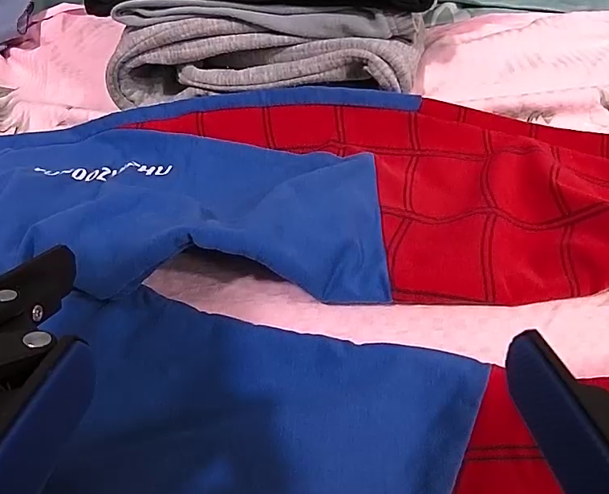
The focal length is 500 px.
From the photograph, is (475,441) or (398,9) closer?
(475,441)

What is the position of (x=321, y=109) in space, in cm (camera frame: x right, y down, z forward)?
(1.1, -8.8, 30.9)

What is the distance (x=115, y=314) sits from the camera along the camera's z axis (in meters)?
0.23

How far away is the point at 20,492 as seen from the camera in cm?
7.0

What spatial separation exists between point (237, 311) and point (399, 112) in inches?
6.33

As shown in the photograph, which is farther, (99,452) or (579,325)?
(579,325)

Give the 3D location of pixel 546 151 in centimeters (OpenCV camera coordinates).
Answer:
(14.8, -5.5, 27.3)

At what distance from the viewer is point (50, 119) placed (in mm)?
380

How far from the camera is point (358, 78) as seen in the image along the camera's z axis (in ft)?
1.05

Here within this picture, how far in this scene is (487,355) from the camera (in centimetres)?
20.6

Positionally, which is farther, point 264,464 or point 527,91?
point 527,91

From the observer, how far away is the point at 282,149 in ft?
1.02

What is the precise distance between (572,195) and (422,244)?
0.09 m

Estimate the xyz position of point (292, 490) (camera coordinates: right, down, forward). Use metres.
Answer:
(-0.004, 0.089, 0.165)

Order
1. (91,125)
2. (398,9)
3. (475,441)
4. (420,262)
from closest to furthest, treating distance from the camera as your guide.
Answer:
1. (475,441)
2. (420,262)
3. (398,9)
4. (91,125)

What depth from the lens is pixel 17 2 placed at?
0.49 m

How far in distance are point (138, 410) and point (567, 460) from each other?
0.17m

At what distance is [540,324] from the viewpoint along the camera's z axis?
21.2cm

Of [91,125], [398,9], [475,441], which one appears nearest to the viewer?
[475,441]

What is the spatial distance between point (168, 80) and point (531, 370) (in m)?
0.33

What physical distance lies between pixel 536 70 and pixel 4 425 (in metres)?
0.40

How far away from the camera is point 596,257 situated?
0.696 feet

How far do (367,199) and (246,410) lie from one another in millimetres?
133
